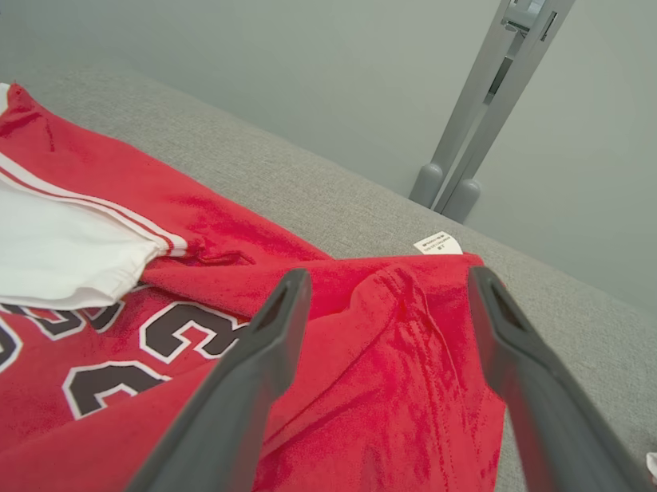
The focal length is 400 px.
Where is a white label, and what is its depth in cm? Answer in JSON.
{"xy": [439, 243], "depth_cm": 27.2}
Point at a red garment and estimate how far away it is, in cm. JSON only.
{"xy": [2, 375], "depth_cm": 14.5}
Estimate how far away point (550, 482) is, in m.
0.062
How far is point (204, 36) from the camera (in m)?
0.657
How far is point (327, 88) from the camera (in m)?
0.640
